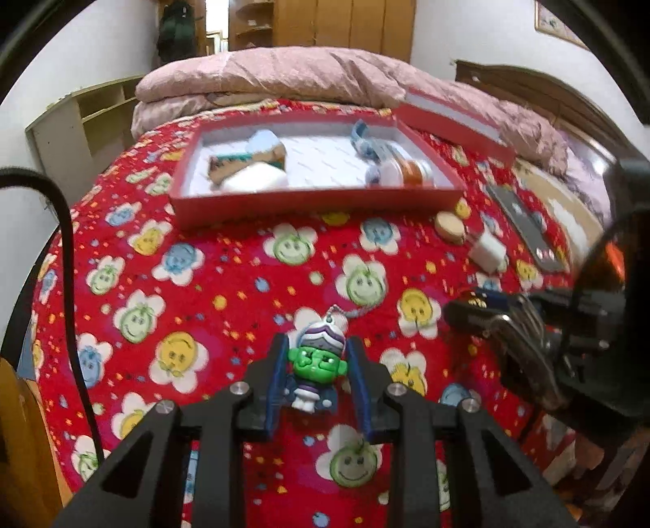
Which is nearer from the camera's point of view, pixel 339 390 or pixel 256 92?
pixel 339 390

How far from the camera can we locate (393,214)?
0.218 metres

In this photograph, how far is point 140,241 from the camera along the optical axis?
0.572 feet

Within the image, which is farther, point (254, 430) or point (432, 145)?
point (432, 145)

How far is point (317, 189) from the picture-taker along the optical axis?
7.09 inches

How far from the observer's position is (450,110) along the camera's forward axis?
45.7cm

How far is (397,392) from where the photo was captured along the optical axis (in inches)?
2.94

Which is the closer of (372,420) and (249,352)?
(372,420)

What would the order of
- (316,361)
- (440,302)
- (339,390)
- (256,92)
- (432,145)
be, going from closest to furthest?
(316,361)
(339,390)
(440,302)
(432,145)
(256,92)

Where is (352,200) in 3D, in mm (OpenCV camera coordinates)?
(31, -64, 199)

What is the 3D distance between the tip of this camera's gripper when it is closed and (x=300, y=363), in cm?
2.5

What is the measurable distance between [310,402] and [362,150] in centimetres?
27.1

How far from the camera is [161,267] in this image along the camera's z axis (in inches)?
6.40

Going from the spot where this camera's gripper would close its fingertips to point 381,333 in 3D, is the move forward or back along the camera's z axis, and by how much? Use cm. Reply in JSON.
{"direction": "forward", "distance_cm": 2.0}

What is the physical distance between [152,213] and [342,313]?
0.628 ft

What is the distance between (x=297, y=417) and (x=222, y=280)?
0.101 m

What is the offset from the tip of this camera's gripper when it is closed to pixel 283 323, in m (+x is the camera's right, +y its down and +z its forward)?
(-0.019, -0.007, 0.019)

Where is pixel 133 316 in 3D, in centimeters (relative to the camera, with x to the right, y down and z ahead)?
(-12.7, 2.7, 13.9)

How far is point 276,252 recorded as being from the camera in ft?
0.589

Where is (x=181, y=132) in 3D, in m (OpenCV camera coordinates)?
(-0.259, -0.285, 0.375)

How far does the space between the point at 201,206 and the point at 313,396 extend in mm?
154

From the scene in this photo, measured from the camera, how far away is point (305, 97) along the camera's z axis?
2.069 ft

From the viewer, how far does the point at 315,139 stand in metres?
0.292

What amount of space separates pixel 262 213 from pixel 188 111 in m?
0.684

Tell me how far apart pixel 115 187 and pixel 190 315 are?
8.56 inches

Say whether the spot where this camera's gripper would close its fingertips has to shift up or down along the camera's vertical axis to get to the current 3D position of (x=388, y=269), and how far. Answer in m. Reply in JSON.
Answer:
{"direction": "up", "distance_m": 0.041}

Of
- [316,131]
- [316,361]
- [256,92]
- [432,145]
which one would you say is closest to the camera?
[316,361]
